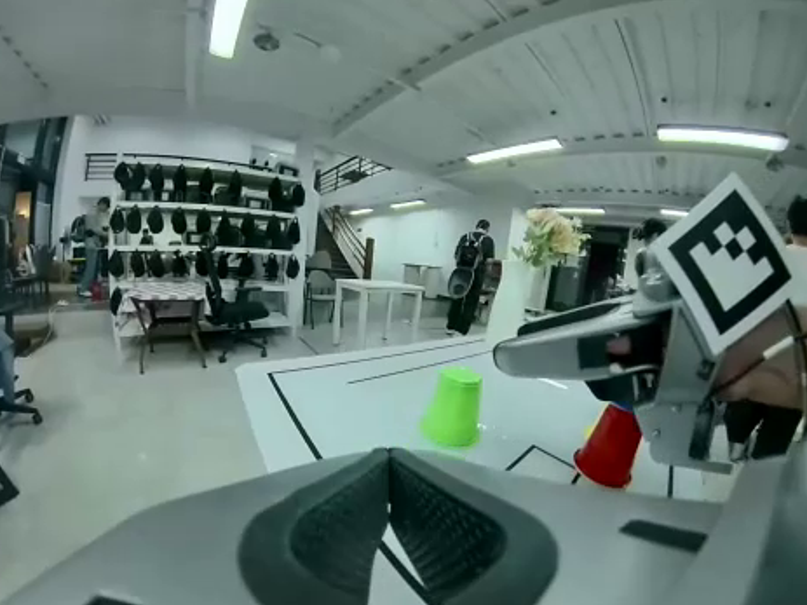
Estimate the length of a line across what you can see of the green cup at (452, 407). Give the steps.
True span: about 5.9 cm
Endpoints: (427, 406), (479, 409)
Span in pixels = sqrt((479 - 427)^2 + (409 - 406)^2) = 52 px
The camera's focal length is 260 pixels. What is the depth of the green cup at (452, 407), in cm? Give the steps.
Depth = focal length * true span / span in pixels = 260 * 5.9 / 52 = 29.5 cm
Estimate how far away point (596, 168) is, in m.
2.99
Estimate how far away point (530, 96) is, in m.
1.95
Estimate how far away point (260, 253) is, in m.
2.71
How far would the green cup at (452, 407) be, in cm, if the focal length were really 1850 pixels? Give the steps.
Depth = focal length * true span / span in pixels = 1850 * 5.9 / 52 = 209.9 cm
